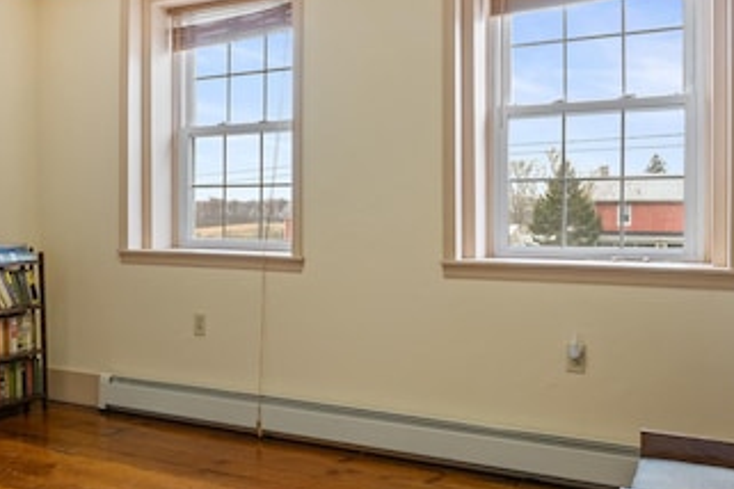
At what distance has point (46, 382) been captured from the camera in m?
4.19

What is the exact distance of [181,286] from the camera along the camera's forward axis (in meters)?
3.97

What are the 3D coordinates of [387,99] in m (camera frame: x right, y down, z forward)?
(0.08, -0.67, 3.53)

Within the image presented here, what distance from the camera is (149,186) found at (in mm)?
4114

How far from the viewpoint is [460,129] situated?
344 centimetres

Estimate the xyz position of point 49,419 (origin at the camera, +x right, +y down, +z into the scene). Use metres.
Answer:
(-1.75, 0.97, 3.89)

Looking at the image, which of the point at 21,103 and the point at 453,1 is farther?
the point at 21,103

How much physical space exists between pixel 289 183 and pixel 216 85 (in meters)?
0.78

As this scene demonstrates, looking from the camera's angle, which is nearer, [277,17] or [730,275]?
[730,275]

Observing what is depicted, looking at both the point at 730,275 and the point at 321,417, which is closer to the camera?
the point at 730,275

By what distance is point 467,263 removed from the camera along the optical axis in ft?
11.1

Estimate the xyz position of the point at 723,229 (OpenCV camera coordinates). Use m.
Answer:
(1.35, -0.06, 3.16)

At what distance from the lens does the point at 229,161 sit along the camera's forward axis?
4.09 meters

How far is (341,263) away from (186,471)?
3.96 feet

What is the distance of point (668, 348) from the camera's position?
10.3 feet

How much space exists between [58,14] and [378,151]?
2.22 m

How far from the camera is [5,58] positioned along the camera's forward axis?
407 centimetres

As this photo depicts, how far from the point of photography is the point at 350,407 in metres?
3.60

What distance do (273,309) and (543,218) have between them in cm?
136

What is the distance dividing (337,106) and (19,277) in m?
2.02

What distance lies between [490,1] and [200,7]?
1.63 meters
